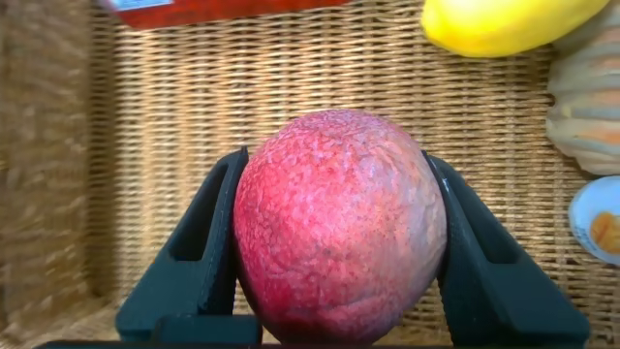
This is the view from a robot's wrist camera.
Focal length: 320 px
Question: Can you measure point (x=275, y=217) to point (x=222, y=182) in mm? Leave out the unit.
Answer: 34

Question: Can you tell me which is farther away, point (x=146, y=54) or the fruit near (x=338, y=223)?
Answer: point (x=146, y=54)

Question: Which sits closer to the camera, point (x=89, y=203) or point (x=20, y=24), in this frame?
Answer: point (x=20, y=24)

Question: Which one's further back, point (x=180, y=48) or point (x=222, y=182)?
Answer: point (x=180, y=48)

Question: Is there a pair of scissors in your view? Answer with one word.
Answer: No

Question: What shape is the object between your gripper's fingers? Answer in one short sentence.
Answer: It is roundish, like a slightly uneven ball.

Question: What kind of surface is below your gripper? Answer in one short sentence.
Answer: It is a tan woven surface that looks like wicker.

